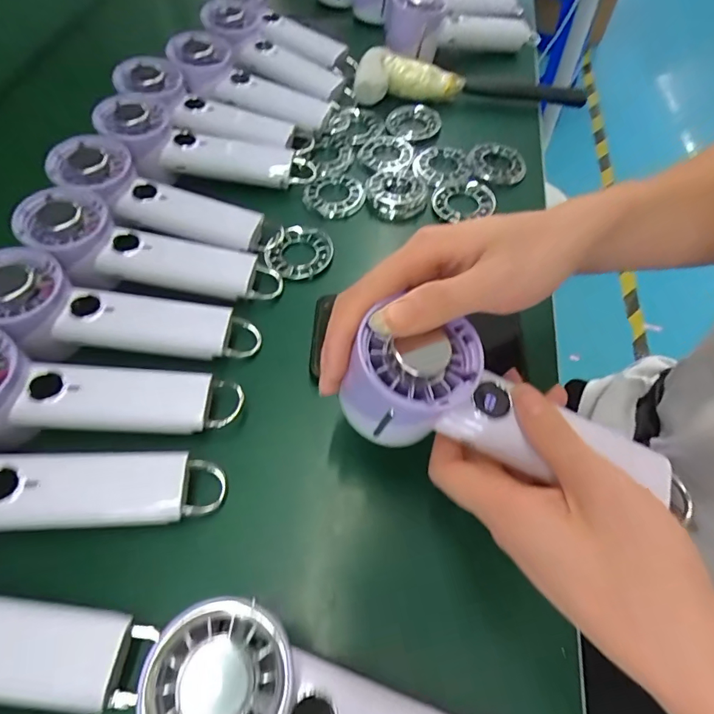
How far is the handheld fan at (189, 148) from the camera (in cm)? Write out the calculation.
Edges: (99, 103), (311, 182)
Real size: about 21.3 cm
Apparent size = sqrt((311 - 99)^2 + (182 - 103)^2) = 226 px
Focal length: about 450 px
Distance = focal length * real size / apparent size = 450 * 21.3 / 226 = 42.4 cm
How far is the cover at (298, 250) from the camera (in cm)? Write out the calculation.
Edges: (263, 253), (334, 253)
Real size: about 6.1 cm
Apparent size = 334 - 263 = 71 px
Distance = focal length * real size / apparent size = 450 * 6.1 / 71 = 38.7 cm
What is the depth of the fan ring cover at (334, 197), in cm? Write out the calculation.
Edges: (302, 197), (365, 197)
Real size: about 6.0 cm
Apparent size = 365 - 302 = 63 px
Distance = focal length * real size / apparent size = 450 * 6.0 / 63 = 42.9 cm
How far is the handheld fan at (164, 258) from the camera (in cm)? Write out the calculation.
Edges: (22, 201), (273, 300)
Real size: about 21.3 cm
Apparent size = sqrt((273 - 22)^2 + (300 - 201)^2) = 270 px
Distance = focal length * real size / apparent size = 450 * 21.3 / 270 = 35.5 cm
